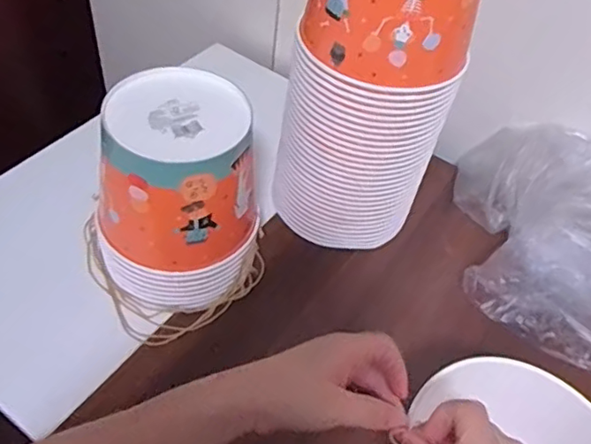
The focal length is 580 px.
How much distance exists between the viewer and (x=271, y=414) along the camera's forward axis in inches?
14.79

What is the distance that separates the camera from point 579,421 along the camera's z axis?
43.3cm

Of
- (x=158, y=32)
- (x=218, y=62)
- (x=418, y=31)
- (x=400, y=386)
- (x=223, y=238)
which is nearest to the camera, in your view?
(x=400, y=386)

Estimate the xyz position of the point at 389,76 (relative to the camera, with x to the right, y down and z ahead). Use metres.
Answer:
(0.081, -0.127, 0.504)

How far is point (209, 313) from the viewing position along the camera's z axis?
0.60 metres

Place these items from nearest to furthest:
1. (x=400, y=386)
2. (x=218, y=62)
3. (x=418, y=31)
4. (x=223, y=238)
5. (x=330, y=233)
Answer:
(x=400, y=386) → (x=418, y=31) → (x=223, y=238) → (x=330, y=233) → (x=218, y=62)

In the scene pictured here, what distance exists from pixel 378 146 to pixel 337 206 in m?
0.09

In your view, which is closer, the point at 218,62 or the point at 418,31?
the point at 418,31

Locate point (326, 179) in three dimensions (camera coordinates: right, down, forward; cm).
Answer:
(3.2, -4.4, 61.3)

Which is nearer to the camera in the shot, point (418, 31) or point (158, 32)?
point (418, 31)

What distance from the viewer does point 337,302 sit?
64.0 cm

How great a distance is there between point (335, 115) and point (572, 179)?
0.895 ft

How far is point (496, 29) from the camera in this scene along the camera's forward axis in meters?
0.70

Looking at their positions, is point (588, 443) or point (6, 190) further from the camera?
point (6, 190)

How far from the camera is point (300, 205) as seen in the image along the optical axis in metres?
0.65

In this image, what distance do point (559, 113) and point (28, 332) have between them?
2.335ft

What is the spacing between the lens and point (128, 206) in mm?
511

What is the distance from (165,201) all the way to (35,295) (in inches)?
13.47

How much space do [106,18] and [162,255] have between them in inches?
32.94

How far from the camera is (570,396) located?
17.19 inches

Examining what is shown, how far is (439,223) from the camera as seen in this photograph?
720mm

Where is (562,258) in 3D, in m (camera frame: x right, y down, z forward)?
(0.274, 0.037, 0.609)

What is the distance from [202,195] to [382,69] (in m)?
0.19
